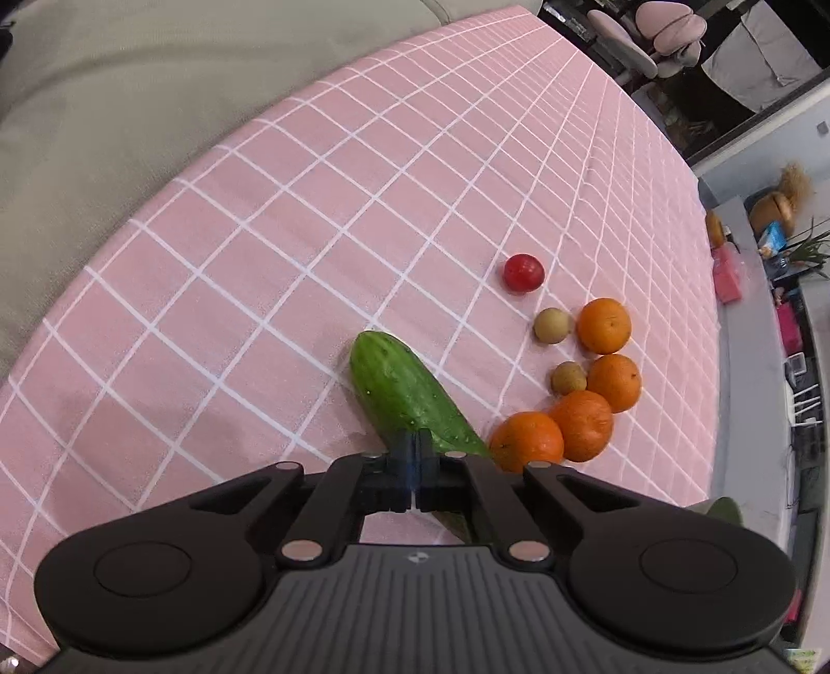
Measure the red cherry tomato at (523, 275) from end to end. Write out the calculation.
Physical span ≈ 2.7 cm
Edge pixels: (523, 254), (523, 292)
Apparent span = 292 - 254 = 38 px
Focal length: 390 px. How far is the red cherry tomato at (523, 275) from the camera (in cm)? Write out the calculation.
Distance from the camera = focal length × physical span / apparent span = 390 × 2.7 / 38 = 27.7 cm
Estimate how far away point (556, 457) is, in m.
0.201
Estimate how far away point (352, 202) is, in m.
0.238
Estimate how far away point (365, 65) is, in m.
0.291
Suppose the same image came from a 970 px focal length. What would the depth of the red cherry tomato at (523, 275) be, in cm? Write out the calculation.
Distance from the camera = focal length × physical span / apparent span = 970 × 2.7 / 38 = 68.9 cm
